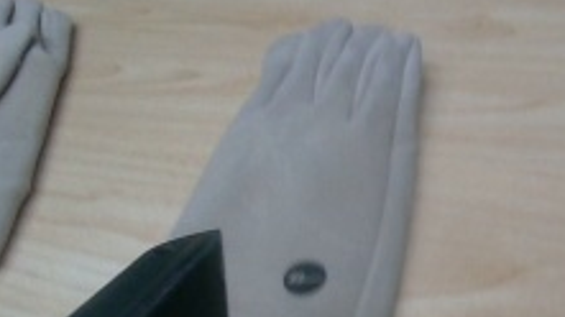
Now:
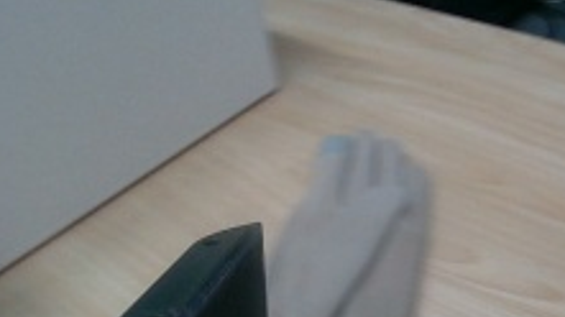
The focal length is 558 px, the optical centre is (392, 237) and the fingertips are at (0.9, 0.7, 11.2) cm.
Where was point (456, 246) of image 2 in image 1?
[102, 65]
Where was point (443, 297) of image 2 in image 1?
[86, 104]
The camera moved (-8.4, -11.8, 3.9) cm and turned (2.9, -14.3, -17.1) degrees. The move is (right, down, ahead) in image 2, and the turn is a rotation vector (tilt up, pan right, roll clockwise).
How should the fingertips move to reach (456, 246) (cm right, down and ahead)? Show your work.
Match in image 1: (102, 65)
Lens distortion: small
Without the rotation = (102, 65) rotated by (-2.9, 14.3, 17.1) degrees = (314, 57)
Shift in y = 57 - 246 = -189 px
Pixels from centre = 57 - 237 = -180 px
Depth = (focal length × move down - pixels from centre × move ahead) / shift = (558 × (-11.8) - (-180) × 3.9) / (-189) = (-6584.4 - (-702)) / (-189) = -5882.4 / (-189) = 31.1 cm
Right of the camera = (x - centre x) × depth / focal length = (456 - 392) × 31.1 / 558 = 3.6 cm
Down from the camera = (y - centre y) × depth / focal length = (246 - 237) × 31.1 / 558 = 0.5 cm
From the fingertips = (right, down, depth) - fingertips = (3.6, 0.5, 31.1) - (0.9, 0.7, 11.2) = (2.7, -0.2, 19.9) cm
Is that point where the fingertips would close? no
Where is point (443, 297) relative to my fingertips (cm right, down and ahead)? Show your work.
Match in image 1: (86, 104)
Lens distortion: small
Without the rotation = (86, 104) rotated by (-2.9, 14.3, 17.1) degrees = (291, 87)
Shift in y = 87 - 297 = -210 px
Pixels from centre = 87 - 237 = -150 px
Depth = (focal length × move down - pixels from centre × move ahead) / shift = (558 × (-11.8) - (-150) × 3.9) / (-210) = (-6584.4 - (-585)) / (-210) = -5999.4 / (-210) = 28.6 cm
Right of the camera = (x - centre x) × depth / focal length = (443 - 392) × 28.6 / 558 = 2.6 cm
Down from the camera = (y - centre y) × depth / focal length = (297 - 237) × 28.6 / 558 = 3.1 cm
From the fingertips = (right, down, depth) - fingertips = (2.6, 3.1, 28.6) - (0.9, 0.7, 11.2) = (1.7, 2.4, 17.4) cm
Is that point where the fingertips would close? no
